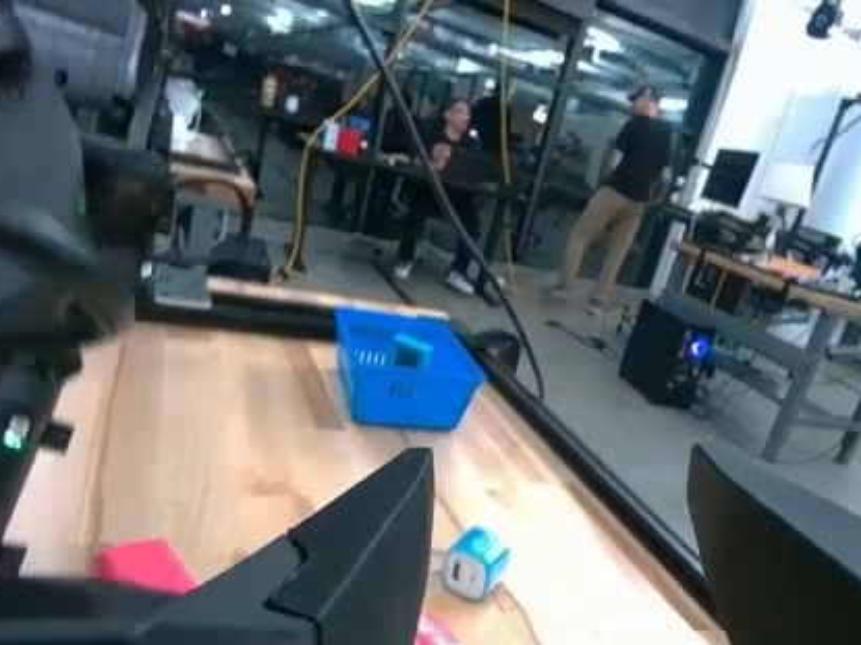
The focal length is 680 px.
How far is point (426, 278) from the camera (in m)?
4.638
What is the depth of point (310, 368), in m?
0.643
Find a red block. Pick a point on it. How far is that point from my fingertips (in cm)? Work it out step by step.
Where the fingertips would meet: pixel (578, 482), depth ≈ 10.9 cm
Red block: pixel (140, 563), depth ≈ 29.7 cm
Forward = object depth - fingertip depth = 29.7 - 10.9 = 18.8 cm
Right of the fingertips ≈ -17.6 cm
Down from the fingertips ≈ 6.8 cm
Straight-line distance = sqrt(forward^2 + right^2 + down^2) = sqrt(18.8^2 + (-17.6)^2 + 6.8^2) = 26.6 cm
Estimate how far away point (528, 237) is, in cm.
532.2
